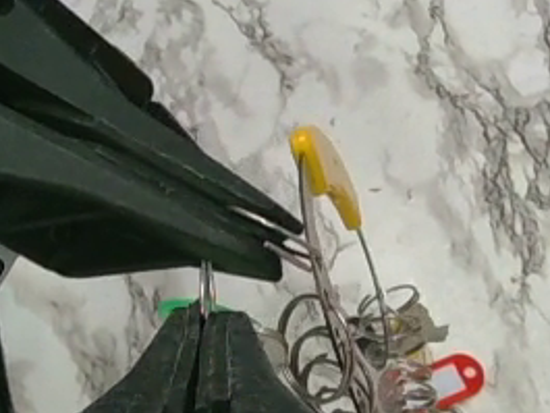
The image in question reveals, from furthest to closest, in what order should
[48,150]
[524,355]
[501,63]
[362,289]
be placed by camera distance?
[501,63] > [362,289] > [524,355] > [48,150]

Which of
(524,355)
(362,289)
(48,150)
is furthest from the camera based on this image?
(362,289)

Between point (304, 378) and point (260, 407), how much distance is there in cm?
33.0

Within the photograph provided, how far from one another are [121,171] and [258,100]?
0.360 metres

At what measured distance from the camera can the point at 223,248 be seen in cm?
16.3

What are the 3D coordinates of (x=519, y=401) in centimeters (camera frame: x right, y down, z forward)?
(11.7, 9.3, 39.3)

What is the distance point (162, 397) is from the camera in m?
0.098

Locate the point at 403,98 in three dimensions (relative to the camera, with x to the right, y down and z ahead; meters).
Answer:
(0.076, -0.064, 0.490)

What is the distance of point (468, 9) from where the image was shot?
507 mm

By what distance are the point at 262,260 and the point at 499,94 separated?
1.127ft

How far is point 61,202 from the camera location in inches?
7.06

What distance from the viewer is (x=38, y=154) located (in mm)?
164

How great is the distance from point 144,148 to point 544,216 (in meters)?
0.316

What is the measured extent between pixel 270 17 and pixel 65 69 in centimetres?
39.4

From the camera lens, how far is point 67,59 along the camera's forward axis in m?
0.169

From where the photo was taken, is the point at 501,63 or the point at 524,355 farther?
the point at 501,63

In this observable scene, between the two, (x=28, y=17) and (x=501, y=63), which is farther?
(x=501, y=63)

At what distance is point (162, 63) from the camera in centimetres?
55.5

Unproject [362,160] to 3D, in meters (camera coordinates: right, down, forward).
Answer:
(0.050, -0.026, 0.478)

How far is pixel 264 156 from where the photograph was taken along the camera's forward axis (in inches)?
19.58

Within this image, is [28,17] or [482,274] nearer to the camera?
[28,17]

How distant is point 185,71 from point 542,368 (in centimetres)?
29.4

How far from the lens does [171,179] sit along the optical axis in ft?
0.544
